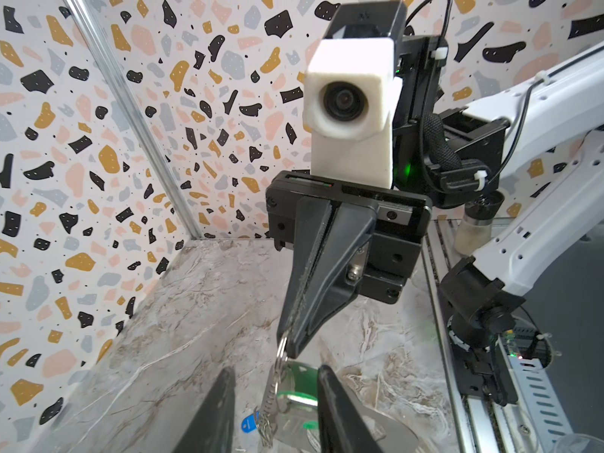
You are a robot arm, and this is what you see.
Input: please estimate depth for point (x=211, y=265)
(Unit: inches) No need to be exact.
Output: 29
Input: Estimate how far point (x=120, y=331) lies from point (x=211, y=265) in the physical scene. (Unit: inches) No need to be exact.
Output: 11
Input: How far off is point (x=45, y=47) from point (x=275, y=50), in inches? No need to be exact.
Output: 19
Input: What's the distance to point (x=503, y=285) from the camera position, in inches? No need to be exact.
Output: 14
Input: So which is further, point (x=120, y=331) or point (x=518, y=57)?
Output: point (x=120, y=331)
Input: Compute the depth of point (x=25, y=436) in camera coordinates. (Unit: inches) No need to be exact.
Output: 16
